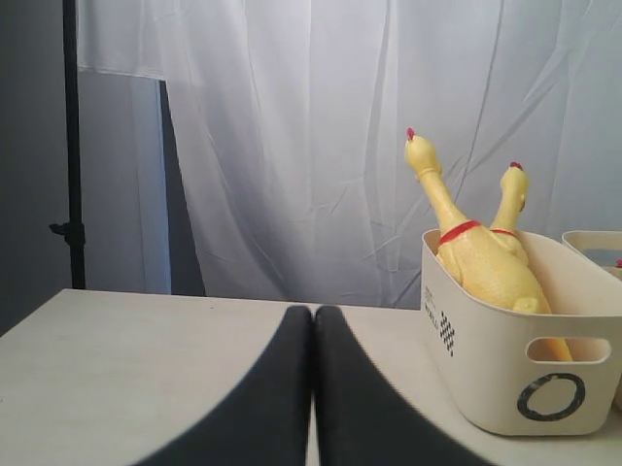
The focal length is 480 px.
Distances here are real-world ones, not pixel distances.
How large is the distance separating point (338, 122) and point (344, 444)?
0.770 m

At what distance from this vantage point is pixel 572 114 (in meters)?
0.769

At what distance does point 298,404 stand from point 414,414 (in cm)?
1.8

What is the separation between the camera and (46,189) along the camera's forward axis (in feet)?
3.078

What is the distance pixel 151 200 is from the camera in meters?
1.077

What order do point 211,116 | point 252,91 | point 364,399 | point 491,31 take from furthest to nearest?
point 211,116
point 252,91
point 491,31
point 364,399

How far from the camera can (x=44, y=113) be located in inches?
35.46

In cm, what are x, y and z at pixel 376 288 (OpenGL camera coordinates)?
(12.5, -14.5, -89.6)

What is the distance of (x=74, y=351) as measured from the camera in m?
0.597

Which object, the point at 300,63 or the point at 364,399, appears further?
the point at 300,63

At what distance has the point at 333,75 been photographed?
787 mm

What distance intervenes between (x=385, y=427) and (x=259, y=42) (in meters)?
0.788

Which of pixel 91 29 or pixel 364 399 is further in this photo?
pixel 91 29

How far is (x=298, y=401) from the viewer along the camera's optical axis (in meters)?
0.075

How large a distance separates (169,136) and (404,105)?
480 millimetres

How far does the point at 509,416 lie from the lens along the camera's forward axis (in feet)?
1.543

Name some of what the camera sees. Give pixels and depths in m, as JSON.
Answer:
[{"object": "black stand pole", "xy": [71, 146], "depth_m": 0.781}, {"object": "chickens", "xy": [481, 263], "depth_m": 0.507}]

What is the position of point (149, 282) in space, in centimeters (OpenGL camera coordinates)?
(-38.8, -17.0, -115.9)
